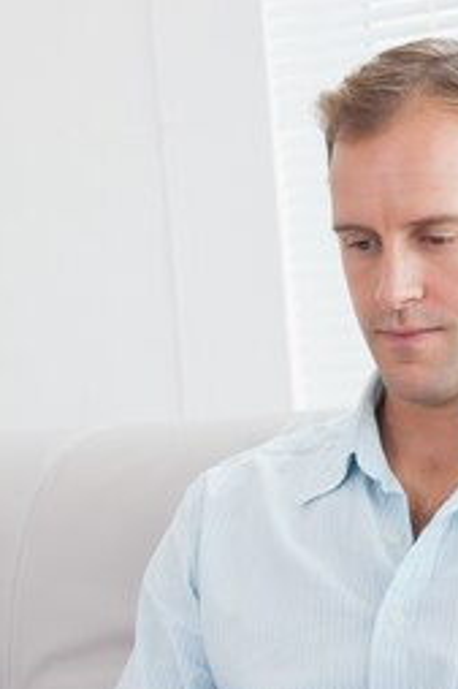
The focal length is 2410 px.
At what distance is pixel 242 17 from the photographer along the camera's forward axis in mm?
3424

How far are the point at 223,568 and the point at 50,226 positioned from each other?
1.60m

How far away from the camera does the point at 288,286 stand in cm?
344

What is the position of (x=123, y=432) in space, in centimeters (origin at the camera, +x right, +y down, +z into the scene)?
(-11, 9, 256)

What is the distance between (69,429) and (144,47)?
102 centimetres

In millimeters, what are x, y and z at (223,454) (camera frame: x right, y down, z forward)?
(-5, 109, 2394)

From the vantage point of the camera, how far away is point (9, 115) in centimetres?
365

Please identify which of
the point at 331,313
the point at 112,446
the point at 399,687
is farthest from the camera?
the point at 331,313

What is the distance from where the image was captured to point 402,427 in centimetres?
205

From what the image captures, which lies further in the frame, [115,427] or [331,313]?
[331,313]

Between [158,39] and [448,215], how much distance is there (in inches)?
61.5

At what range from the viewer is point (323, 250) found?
3419mm

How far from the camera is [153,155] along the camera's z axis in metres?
3.51

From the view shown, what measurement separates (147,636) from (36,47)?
5.50 ft

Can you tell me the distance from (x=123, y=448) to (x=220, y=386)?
95 centimetres

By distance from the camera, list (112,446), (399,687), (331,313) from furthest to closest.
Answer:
(331,313)
(112,446)
(399,687)

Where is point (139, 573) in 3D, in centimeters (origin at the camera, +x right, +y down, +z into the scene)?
(-9, 23, 239)

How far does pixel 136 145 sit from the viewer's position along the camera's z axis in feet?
11.6

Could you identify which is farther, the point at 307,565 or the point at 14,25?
the point at 14,25

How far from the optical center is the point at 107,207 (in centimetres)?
355

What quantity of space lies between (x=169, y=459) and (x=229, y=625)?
421 millimetres

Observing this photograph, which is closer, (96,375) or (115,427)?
(115,427)

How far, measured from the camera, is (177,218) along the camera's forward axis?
3.48m
